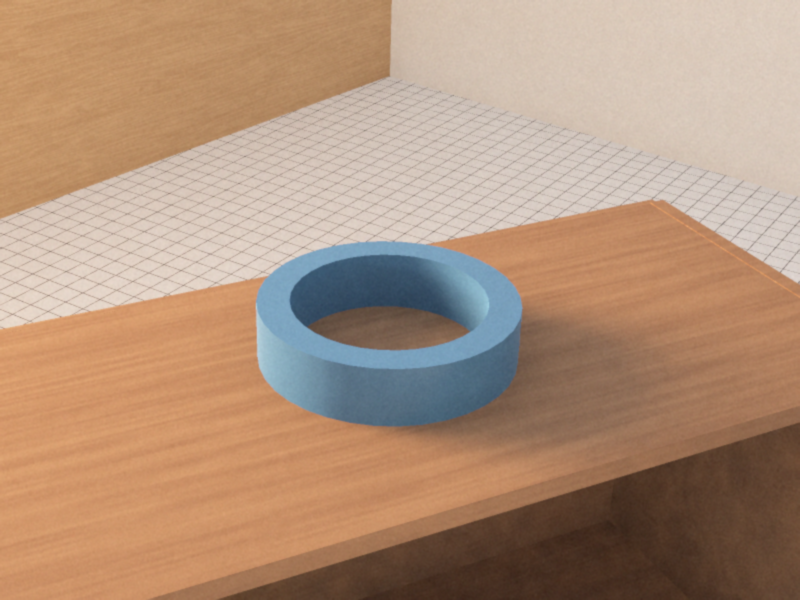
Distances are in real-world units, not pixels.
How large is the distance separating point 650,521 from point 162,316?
307 mm

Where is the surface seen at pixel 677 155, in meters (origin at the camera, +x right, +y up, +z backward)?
(0.835, 0.435, -3.872)

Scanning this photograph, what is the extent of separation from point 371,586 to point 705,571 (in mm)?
171

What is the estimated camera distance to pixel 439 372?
451 mm

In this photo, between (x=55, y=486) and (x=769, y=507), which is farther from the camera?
(x=769, y=507)

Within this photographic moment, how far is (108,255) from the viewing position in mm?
3225

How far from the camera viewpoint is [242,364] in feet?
1.614

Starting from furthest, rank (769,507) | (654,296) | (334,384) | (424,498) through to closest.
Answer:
(769,507), (654,296), (334,384), (424,498)

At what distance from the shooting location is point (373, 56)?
438.9cm

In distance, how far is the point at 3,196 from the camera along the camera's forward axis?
337.7 cm

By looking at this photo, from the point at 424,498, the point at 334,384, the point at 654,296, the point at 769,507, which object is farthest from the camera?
the point at 769,507

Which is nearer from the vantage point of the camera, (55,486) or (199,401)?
(55,486)

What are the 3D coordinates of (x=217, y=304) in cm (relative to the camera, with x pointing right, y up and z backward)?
(-7.6, -0.2, -53.3)

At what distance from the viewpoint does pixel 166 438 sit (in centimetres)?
44.8

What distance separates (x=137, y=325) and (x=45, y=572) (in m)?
0.149

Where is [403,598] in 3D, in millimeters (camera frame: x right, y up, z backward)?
(2, -155, -667)

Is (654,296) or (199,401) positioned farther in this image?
(654,296)

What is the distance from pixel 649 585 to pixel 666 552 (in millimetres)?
20

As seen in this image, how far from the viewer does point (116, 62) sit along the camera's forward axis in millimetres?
3526

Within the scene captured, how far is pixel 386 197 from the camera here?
11.758 feet

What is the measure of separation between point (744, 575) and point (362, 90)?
3.835 m

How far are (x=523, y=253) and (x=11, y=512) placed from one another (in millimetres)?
265

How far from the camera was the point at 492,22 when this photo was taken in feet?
13.560
